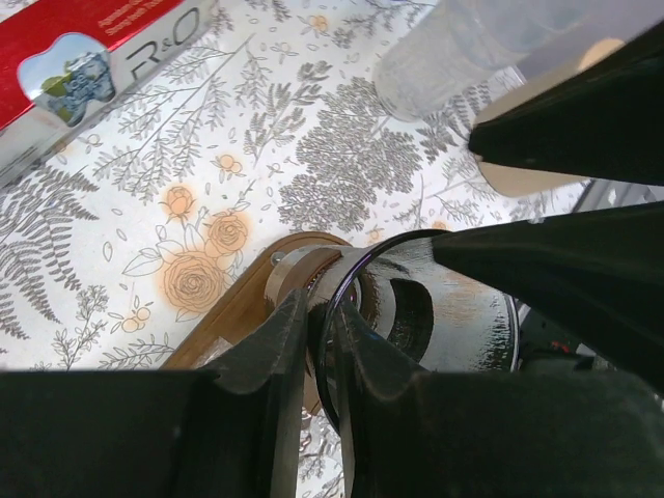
Query: What depth does the camera see the spot at pixel (226, 469) at?
Result: 4.5 cm, roughly.
Query: Taking depth into account, what's the distance between the spot at pixel (226, 469) and the spot at pixel (645, 400)?
Result: The distance is about 4.1 cm.
Query: Roughly how much farther back than the spot at pixel (645, 400) is the spot at pixel (160, 89)?
Result: About 24.5 cm further away.
